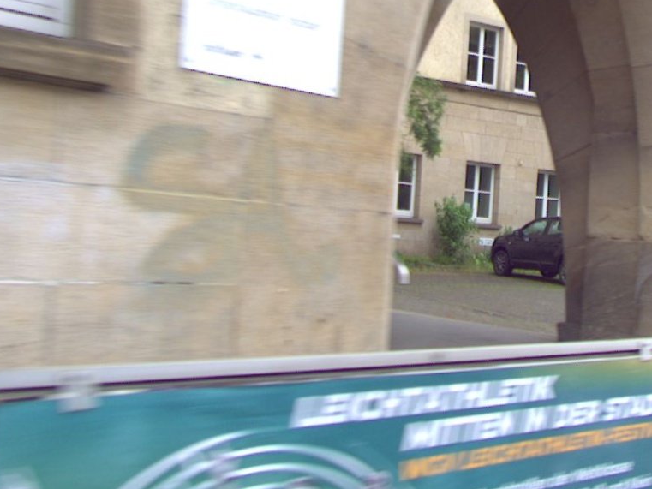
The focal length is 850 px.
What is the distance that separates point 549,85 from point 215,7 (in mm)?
3989

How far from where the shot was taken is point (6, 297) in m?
2.82

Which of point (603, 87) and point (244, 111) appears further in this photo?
point (603, 87)

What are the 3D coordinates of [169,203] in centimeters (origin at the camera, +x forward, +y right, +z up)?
(310, -54, 14)

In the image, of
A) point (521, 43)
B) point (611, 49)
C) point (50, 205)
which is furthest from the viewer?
point (521, 43)

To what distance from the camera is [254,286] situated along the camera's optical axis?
10.8ft

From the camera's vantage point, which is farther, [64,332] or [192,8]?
[192,8]

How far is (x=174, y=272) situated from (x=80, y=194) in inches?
16.2

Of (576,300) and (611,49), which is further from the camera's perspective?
(576,300)

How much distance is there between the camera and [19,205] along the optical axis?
284 centimetres

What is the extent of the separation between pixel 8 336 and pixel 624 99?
4416 mm

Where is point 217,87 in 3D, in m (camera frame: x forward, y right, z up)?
(3.17, -0.39, 0.55)

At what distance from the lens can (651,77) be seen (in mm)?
5307

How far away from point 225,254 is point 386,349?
2182mm

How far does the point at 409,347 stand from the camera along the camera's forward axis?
5263 millimetres

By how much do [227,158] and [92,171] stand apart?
1.64 ft

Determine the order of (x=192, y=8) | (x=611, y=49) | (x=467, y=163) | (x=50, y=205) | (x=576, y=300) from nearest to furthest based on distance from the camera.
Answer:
(x=50, y=205) → (x=192, y=8) → (x=611, y=49) → (x=576, y=300) → (x=467, y=163)

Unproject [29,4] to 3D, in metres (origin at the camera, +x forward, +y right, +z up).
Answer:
(3.08, -1.01, 0.80)

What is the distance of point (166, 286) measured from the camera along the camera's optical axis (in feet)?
10.2

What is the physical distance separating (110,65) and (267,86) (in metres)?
0.64

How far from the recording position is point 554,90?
255 inches

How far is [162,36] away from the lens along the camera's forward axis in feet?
10.0

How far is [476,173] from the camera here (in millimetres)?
24341
